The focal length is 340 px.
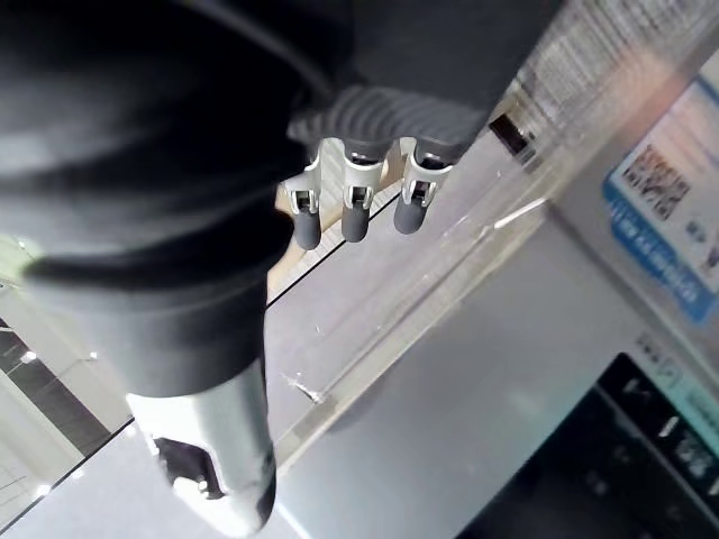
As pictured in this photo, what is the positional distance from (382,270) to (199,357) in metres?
0.612

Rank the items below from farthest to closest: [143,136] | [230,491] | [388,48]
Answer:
1. [230,491]
2. [388,48]
3. [143,136]

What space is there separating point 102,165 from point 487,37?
6.9 centimetres

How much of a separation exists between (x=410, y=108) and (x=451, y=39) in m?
0.016

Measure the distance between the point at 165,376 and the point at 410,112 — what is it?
0.076 metres

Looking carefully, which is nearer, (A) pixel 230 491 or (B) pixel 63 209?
(B) pixel 63 209

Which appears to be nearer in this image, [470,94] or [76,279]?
[76,279]

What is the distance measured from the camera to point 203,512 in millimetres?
83

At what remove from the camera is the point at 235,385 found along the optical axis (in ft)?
0.232

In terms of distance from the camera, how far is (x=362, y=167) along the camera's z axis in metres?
0.166

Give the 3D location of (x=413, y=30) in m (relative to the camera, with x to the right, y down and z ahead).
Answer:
(0.011, -0.044, 0.058)

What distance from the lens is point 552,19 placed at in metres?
0.064

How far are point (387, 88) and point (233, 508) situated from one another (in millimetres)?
101

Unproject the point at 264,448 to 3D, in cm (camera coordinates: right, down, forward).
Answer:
(-2.1, 4.0, 8.3)

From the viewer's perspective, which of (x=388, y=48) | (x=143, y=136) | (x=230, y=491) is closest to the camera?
(x=143, y=136)

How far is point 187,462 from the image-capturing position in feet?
0.243

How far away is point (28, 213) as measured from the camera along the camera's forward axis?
0.046m

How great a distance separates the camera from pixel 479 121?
89 millimetres

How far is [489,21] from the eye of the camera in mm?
60

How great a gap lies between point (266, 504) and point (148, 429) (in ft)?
0.122

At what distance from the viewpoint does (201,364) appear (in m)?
0.063

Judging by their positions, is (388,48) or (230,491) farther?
(230,491)

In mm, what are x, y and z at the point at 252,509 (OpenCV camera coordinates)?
(-25, 56, 84)
